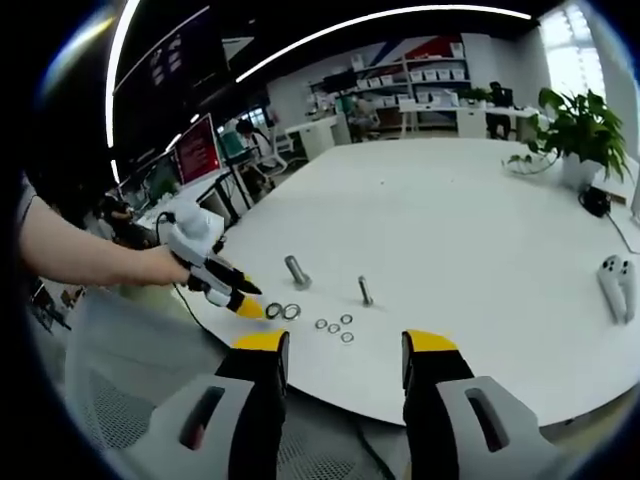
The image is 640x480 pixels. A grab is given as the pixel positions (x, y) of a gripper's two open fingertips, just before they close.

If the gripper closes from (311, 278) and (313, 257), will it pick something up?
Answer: No

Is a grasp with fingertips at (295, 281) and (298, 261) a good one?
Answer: Yes

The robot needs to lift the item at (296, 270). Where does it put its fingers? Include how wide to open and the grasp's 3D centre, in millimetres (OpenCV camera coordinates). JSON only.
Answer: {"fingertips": [[282, 275], [310, 267]], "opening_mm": 53, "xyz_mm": [-71, 56, 365]}

